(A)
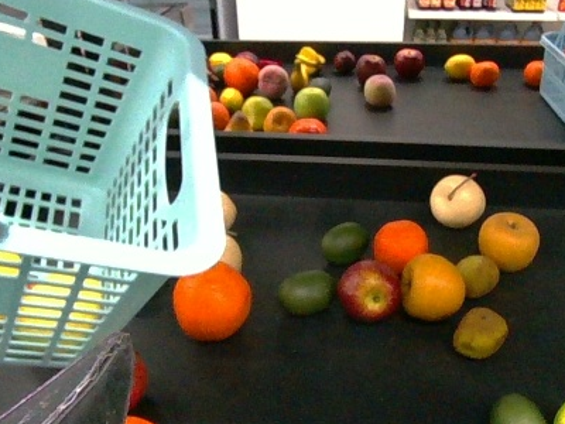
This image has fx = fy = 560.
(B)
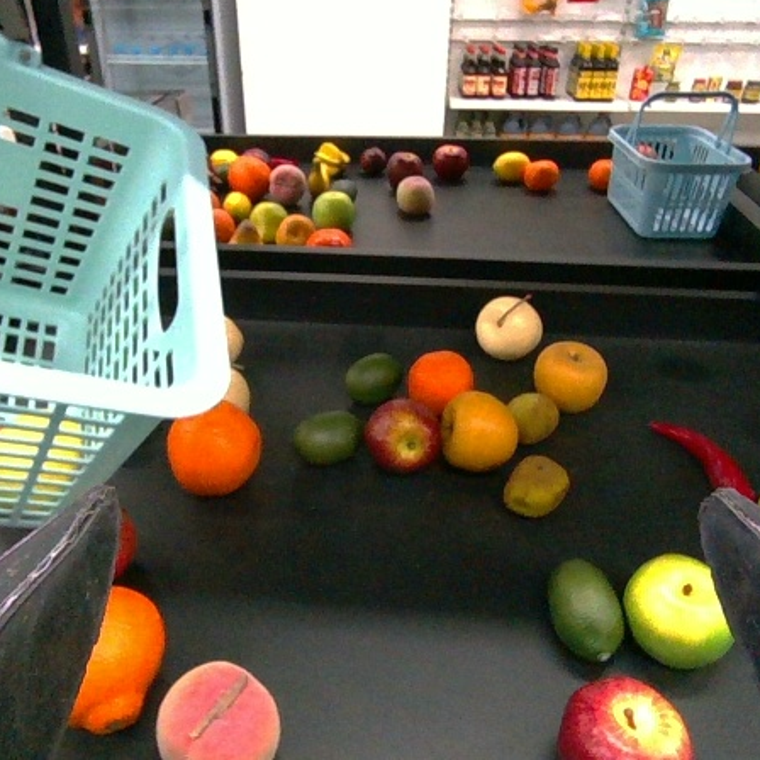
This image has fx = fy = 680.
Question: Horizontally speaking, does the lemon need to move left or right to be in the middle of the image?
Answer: left

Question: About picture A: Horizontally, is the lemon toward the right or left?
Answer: right

